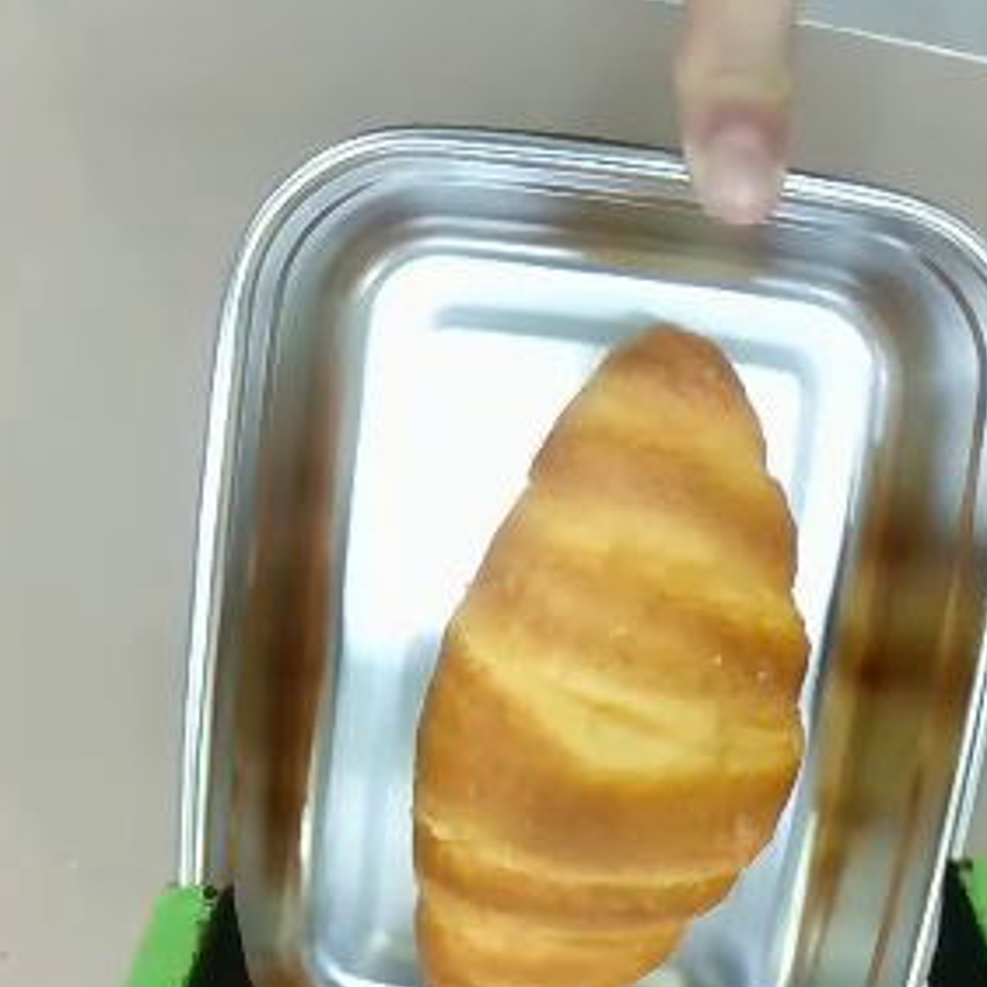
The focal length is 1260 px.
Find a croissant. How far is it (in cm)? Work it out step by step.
Position in the image: (614, 694)
Opposite edges: (435, 666), (799, 767)
Span in pixels = sqrt((799 - 435)^2 + (767 - 666)^2) = 378 px
Real span: about 6.6 cm
Distance = focal length * real span / span in pixels = 1260 * 6.6 / 378 = 22.0 cm
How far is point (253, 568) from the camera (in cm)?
21.0
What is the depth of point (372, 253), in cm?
22.3
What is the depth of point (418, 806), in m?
0.223
